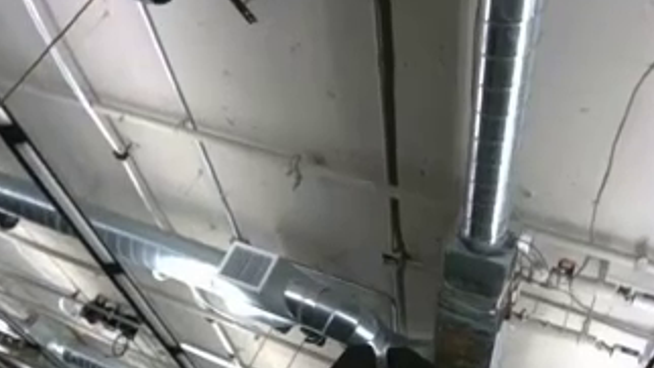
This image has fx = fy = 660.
> Please tell me the depth of point [23, 362] as seen from the camera.
5.35 m
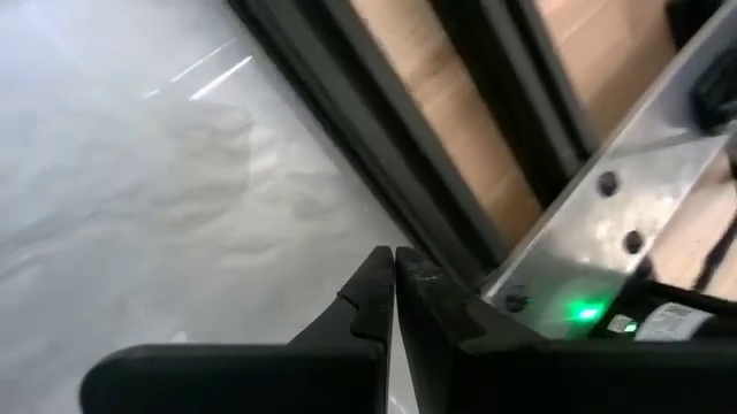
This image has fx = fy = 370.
> Please tell me the depth of point [656, 198] as seen from the camera.
0.15 m
